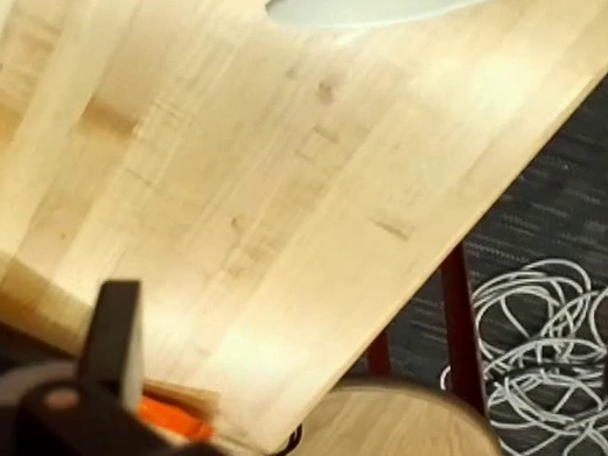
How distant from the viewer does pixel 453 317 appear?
126.9 centimetres

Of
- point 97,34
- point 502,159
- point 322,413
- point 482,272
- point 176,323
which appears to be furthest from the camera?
point 482,272

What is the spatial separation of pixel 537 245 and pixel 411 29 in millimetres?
1389

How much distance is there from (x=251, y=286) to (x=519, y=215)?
1.278 meters

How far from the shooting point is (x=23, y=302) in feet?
1.626

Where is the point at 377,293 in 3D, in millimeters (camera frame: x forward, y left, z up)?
(488, -40, -37)

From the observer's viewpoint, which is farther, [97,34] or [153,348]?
[153,348]

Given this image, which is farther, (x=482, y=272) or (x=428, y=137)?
(x=482, y=272)

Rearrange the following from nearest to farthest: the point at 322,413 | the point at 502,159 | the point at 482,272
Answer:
the point at 502,159, the point at 322,413, the point at 482,272

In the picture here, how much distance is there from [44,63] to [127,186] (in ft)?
0.256

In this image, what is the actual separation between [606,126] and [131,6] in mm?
1333

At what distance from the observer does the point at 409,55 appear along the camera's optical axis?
0.408 meters

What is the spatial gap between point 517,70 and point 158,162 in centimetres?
18.3

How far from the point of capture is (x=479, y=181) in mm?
446

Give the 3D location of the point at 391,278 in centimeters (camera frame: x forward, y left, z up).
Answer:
(48.2, -4.8, -2.8)

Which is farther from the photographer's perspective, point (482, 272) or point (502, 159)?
point (482, 272)

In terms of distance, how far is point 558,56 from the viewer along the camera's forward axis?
0.408 m

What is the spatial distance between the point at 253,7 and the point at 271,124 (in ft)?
0.199

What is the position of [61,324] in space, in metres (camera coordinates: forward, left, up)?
(0.504, 0.146, -0.058)

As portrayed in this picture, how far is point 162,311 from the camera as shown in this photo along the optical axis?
0.498 m

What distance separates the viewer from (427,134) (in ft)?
1.415

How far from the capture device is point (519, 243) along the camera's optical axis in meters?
1.725

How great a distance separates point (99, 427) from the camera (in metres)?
0.105
